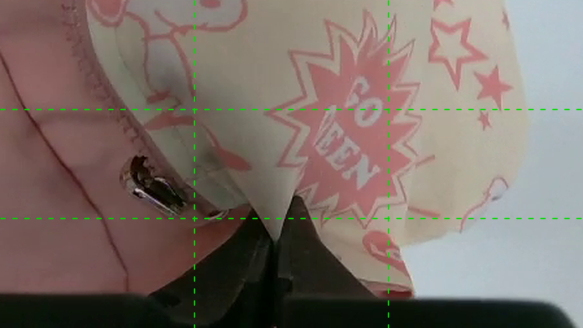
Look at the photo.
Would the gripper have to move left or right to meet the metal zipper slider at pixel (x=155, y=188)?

Left.

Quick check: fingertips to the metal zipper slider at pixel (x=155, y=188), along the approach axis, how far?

0.6 centimeters.

